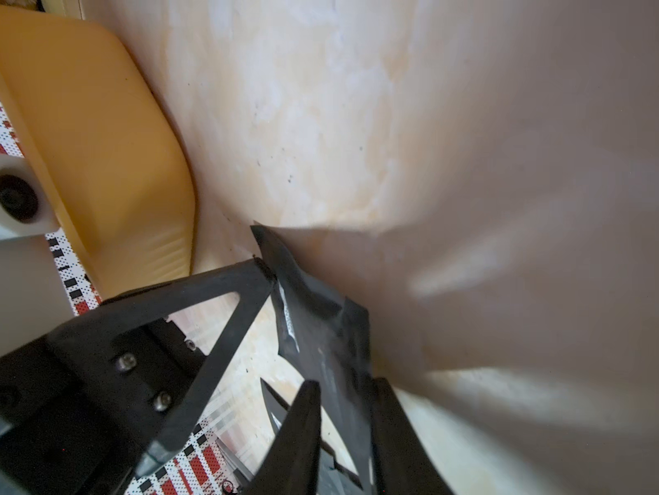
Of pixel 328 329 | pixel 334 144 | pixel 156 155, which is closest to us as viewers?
pixel 334 144

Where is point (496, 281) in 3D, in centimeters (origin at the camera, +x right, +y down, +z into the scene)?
(3.9, 0.7, 6.2)

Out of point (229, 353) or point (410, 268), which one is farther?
point (229, 353)

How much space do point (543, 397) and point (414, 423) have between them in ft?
0.168

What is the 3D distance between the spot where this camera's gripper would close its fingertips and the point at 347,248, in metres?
0.049

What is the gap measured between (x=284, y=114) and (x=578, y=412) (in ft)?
0.355

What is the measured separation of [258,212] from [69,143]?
0.097 m

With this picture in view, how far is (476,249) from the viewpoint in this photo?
6.3 cm

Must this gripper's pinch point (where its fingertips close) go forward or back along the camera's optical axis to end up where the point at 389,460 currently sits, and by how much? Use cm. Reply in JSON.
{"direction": "back", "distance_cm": 2.9}

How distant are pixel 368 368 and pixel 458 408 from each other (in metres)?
0.030

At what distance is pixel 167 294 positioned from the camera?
12.3 centimetres

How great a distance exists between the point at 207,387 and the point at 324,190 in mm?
100

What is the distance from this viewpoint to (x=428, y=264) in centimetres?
7.4

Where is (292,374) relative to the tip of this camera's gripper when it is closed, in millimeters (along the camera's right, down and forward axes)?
(-27, 24, 79)

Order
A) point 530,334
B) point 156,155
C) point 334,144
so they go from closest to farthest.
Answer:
point 530,334 < point 334,144 < point 156,155

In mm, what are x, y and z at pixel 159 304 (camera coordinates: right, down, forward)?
(-73, 23, 122)

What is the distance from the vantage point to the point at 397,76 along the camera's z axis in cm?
6.2

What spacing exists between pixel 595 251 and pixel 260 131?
10.4 cm

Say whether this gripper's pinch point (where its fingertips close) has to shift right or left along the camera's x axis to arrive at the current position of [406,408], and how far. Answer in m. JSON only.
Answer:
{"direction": "right", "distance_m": 0.025}

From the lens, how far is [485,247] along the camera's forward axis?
62mm

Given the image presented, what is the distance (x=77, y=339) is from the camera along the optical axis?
110 millimetres

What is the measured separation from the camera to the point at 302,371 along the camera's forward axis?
0.139 meters

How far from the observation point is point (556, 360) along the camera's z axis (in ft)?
0.193

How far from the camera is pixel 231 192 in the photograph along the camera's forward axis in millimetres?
148

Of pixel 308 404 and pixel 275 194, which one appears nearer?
pixel 308 404

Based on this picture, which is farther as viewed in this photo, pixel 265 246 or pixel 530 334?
pixel 265 246

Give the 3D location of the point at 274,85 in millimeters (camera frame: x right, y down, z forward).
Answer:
(-18, -51, 93)
